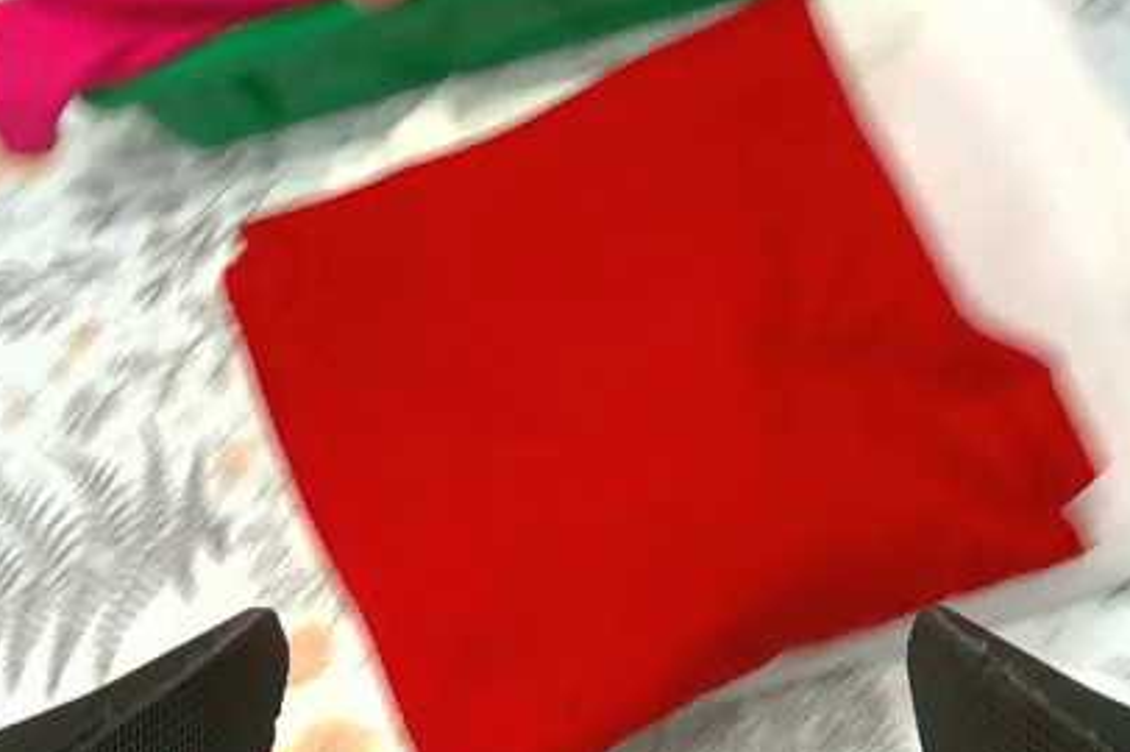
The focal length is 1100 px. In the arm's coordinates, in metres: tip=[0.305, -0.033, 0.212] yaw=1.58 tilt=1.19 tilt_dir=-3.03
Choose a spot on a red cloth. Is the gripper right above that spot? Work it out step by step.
Red cloth: at (644, 416)
Where the gripper would land: (767, 741)
Gap right in the picture ~ -0.021 m
Gap up in the picture ~ 0.080 m
Picture right, in the arm's axes = (cos(yaw), sin(yaw)) = (cos(1.58), sin(1.58)) = (-0.009, 1.000)
Picture up, in the arm's axes = (-sin(yaw), cos(yaw)) = (-1.000, -0.009)
Move = gap right * picture right + gap up * picture up = -0.021 * (-0.009, 1.000) + 0.080 * (-1.000, -0.009) = (-0.080, -0.022) m
New position = tip + move = (0.305, -0.033) + (-0.080, -0.022) = (0.225, -0.055) m
Distance to move = sqrt((-0.080)**2 + (-0.022)**2) = 0.083 m
Lined up (within 0.02 m)? 0.083 >= 0.02, so no
